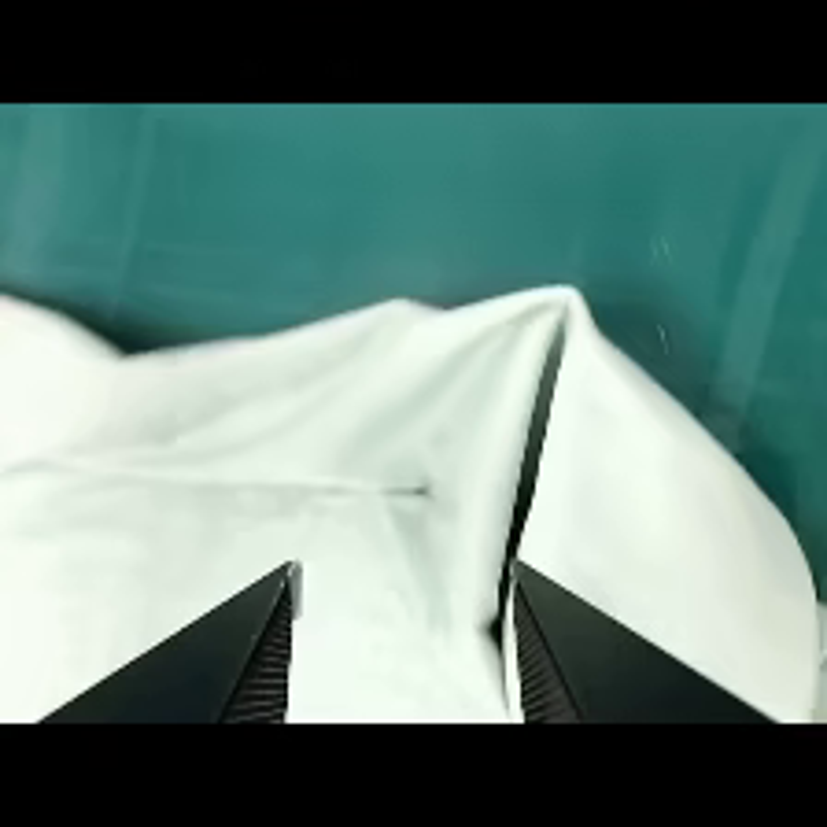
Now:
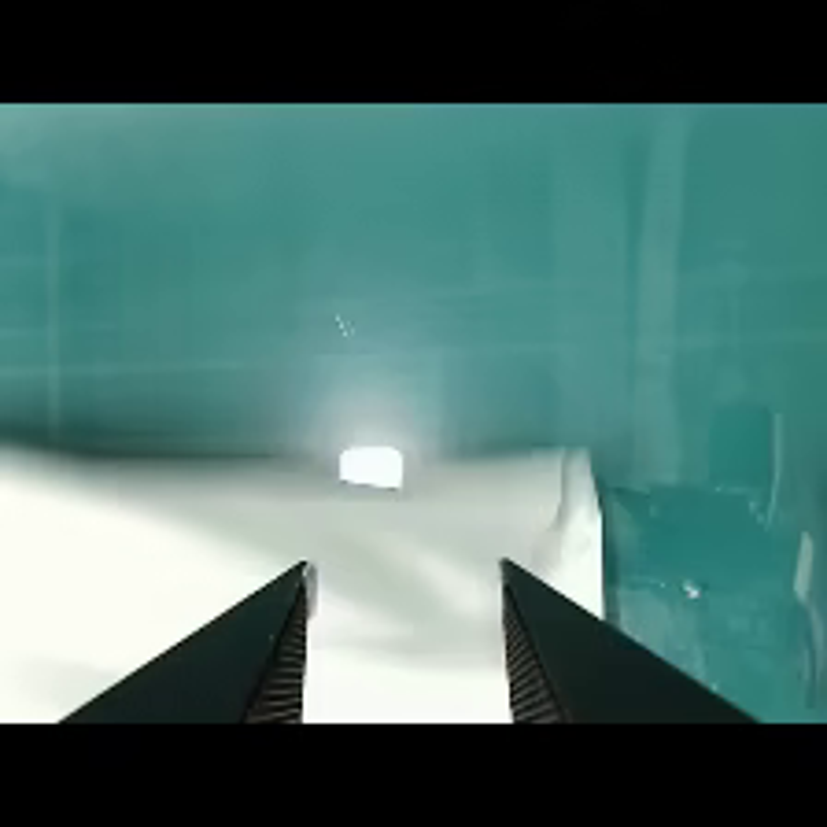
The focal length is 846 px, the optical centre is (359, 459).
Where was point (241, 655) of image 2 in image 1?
on the gripper
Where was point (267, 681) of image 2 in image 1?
on the gripper
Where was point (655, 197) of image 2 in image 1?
out of view
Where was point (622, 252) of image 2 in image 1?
out of view
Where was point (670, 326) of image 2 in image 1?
out of view
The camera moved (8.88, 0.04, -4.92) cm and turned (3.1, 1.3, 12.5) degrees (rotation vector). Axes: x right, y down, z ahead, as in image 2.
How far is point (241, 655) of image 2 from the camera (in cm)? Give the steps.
In image 1: it moves with the camera, so can't triangulate
Depth ≈ 12.3 cm
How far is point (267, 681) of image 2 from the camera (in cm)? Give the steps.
In image 1: it moves with the camera, so can't triangulate
Depth ≈ 13.2 cm
